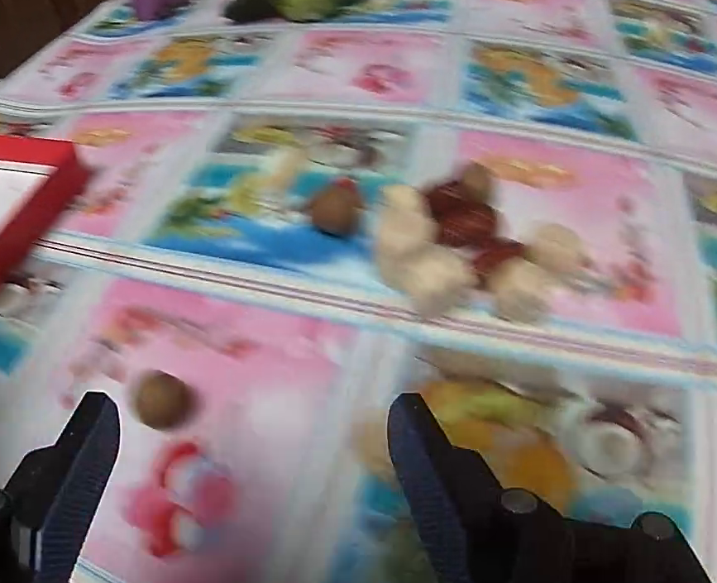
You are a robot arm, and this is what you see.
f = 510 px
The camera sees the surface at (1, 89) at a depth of 0.38m.
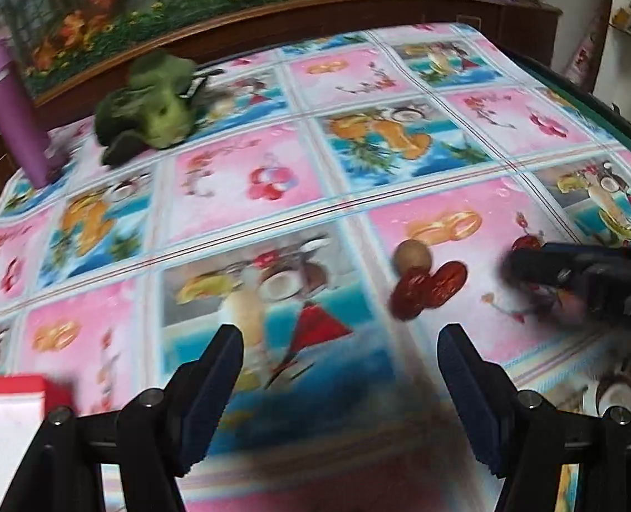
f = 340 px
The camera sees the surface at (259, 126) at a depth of 0.31m.
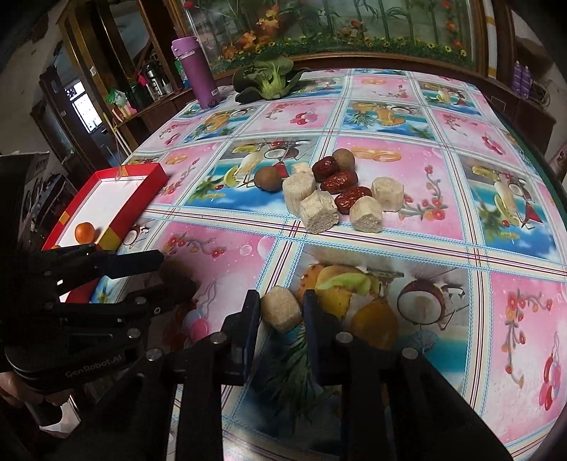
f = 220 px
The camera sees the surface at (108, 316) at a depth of 0.08m.
